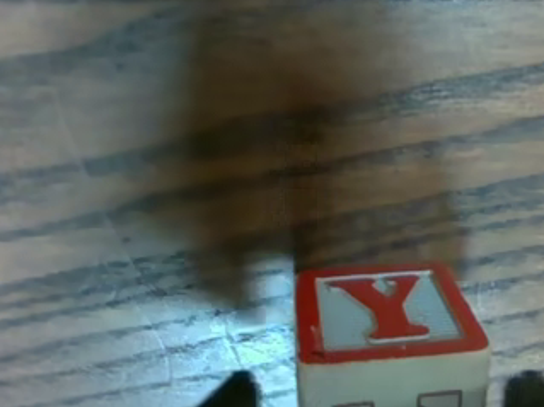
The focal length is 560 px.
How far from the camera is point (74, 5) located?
93mm

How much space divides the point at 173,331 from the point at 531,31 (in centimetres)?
8.7

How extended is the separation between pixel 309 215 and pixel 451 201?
27 mm

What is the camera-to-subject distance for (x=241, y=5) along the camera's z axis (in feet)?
0.300

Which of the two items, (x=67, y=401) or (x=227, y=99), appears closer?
(x=227, y=99)

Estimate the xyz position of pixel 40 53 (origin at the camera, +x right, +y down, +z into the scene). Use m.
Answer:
(-0.036, -0.024, 0.096)

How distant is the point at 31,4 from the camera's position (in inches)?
3.67

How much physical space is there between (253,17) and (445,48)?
0.107 ft

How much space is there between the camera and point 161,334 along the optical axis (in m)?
0.114

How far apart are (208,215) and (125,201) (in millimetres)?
14

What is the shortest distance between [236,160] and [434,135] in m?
0.036

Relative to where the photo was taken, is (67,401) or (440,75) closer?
(440,75)

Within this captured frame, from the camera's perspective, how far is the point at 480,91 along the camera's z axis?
94 millimetres

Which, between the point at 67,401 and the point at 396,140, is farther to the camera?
the point at 67,401

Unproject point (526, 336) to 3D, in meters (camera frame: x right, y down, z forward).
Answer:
(0.055, 0.029, 0.112)

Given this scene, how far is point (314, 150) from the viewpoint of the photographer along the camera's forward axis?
0.326 ft

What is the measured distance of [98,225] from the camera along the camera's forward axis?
106 mm

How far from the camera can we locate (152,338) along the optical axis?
11.4 cm

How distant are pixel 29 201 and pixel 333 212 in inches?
2.07

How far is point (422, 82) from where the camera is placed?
9.4cm

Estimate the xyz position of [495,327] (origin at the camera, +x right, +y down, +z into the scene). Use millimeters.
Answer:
(47, 27, 111)
